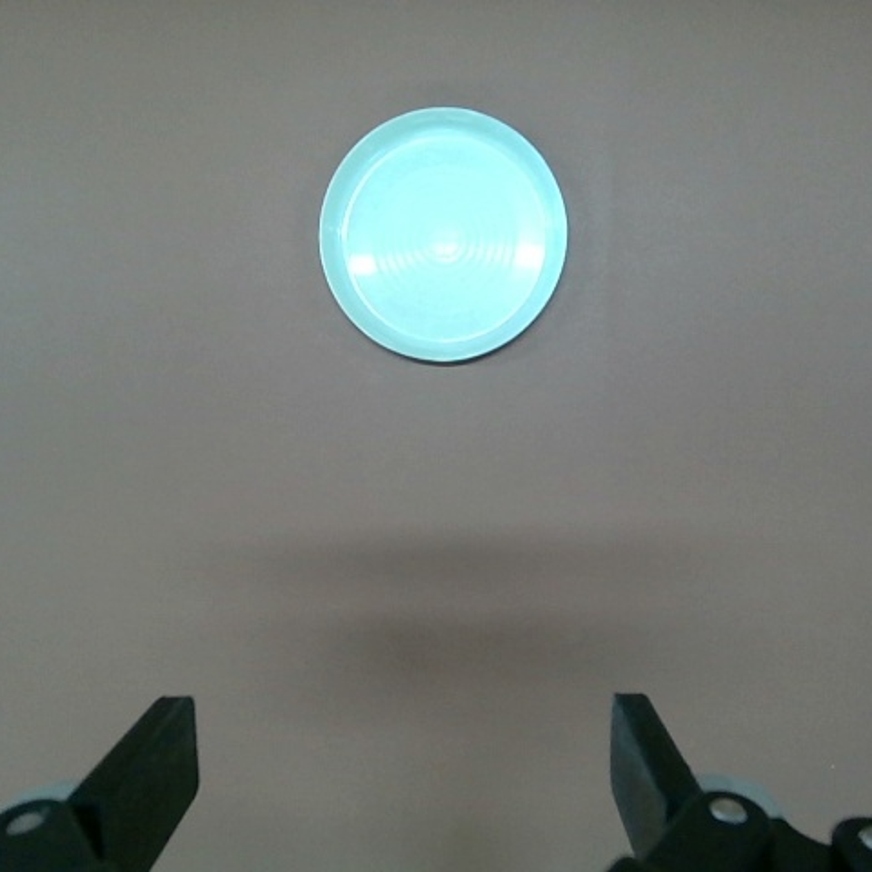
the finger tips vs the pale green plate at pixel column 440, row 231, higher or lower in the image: lower
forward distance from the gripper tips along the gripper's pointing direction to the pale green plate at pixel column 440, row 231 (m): 0.389
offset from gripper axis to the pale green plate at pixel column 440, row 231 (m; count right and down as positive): [0.003, -0.190]
